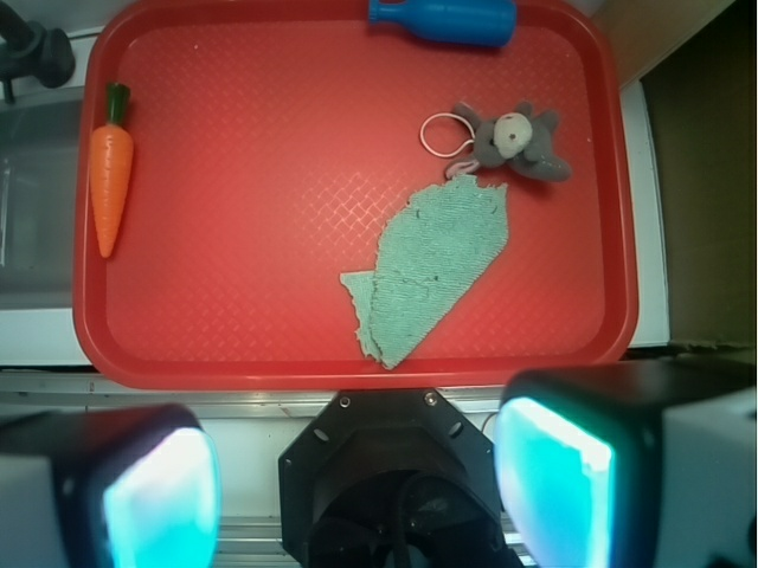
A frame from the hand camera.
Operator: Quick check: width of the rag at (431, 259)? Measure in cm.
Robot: 7.7 centimetres.
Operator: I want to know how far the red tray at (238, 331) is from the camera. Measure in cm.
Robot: 29.1 centimetres.
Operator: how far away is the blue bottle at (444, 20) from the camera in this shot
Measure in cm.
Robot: 28.2 centimetres.
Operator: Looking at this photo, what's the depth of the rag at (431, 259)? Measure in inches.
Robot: 11.4 inches.
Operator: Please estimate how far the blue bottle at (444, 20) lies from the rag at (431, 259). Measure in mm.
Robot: 180 millimetres.
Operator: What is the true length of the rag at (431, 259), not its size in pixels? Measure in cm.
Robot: 14.8 centimetres.
